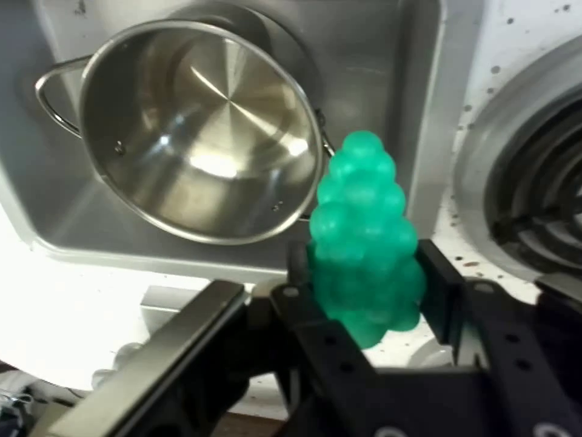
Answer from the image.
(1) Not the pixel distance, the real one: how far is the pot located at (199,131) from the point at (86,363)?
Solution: Around 26.2 centimetres.
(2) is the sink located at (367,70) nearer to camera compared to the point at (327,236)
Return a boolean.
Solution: false
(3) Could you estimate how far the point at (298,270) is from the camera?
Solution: Maybe 14.1 centimetres.
